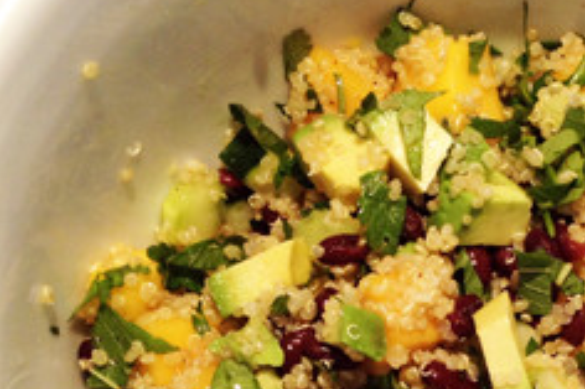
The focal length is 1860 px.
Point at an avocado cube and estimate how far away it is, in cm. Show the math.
Location: (338, 154)
Opposite edges: (301, 127), (360, 177)
Size in the image = √((360 − 301)² + (177 − 127)²) = 77 px
True size ≈ 1.8 cm
Depth = focal length × true size ÷ size in the image = 1860 × 1.8 ÷ 77 = 43.5 cm
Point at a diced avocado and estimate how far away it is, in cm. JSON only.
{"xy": [504, 358], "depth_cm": 41.8}
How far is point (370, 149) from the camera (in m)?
0.425
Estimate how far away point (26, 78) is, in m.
0.386
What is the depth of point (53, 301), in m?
0.420
